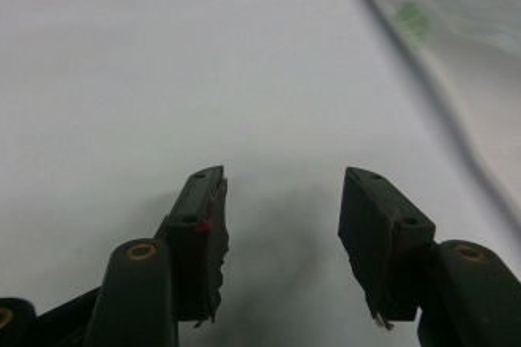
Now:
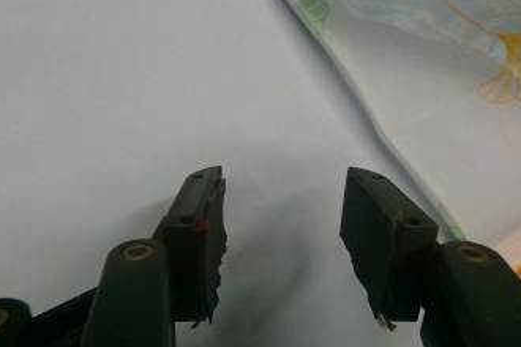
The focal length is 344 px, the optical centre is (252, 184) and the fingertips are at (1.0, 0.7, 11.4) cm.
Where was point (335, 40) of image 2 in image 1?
[433, 55]
